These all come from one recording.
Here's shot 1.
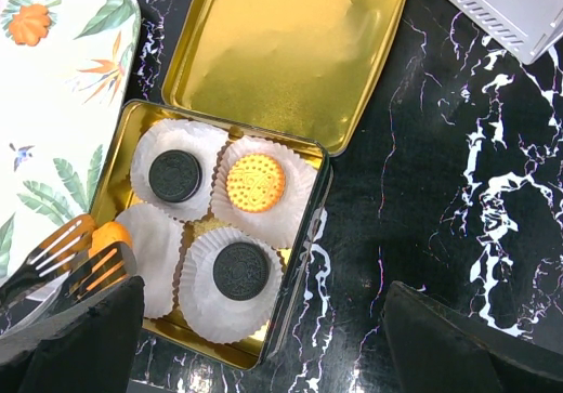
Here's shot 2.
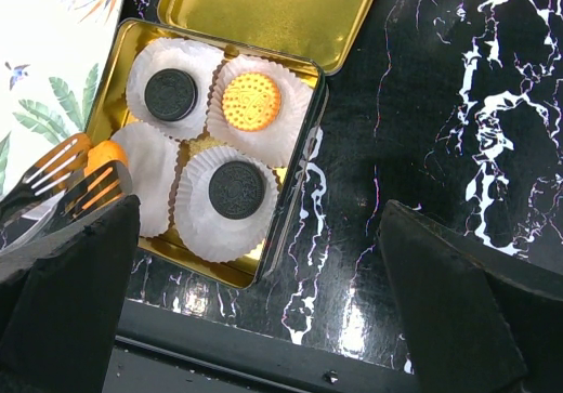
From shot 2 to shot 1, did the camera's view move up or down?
up

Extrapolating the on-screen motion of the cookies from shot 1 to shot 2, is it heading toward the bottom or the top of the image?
the top

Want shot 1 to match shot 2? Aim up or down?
down

